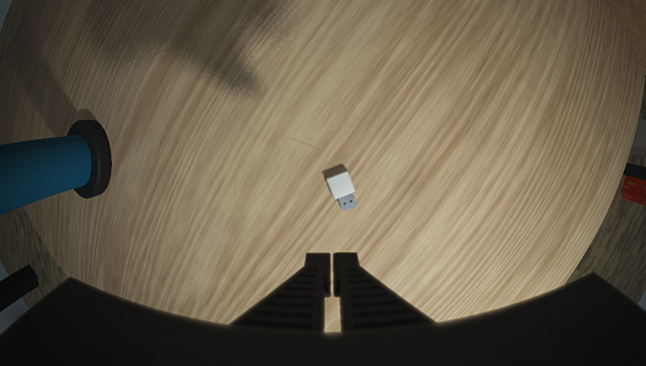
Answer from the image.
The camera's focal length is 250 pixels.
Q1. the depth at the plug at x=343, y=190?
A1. About 192 mm.

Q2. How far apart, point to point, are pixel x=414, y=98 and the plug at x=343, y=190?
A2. Estimated: 93 mm.

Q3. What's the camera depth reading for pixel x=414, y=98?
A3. The depth is 182 mm.

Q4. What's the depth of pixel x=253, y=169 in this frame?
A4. Somewhere near 200 mm.

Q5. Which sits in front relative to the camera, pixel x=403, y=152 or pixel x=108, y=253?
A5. It looks like pixel x=403, y=152 is nearer.

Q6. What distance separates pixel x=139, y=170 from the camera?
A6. Depth: 206 mm.

